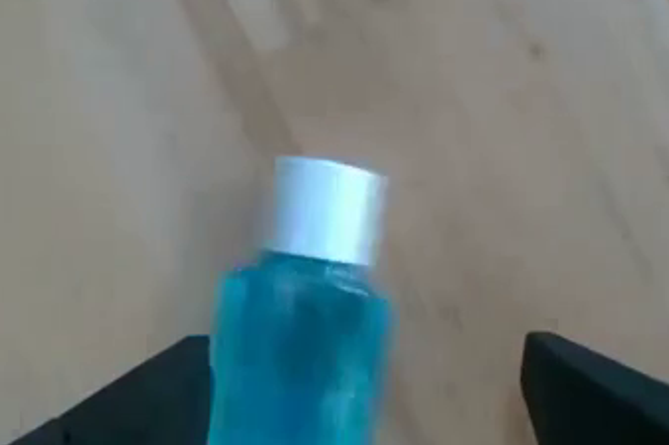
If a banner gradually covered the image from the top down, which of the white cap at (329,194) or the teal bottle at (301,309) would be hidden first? the white cap
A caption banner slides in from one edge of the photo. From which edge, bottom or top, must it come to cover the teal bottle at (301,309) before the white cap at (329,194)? bottom
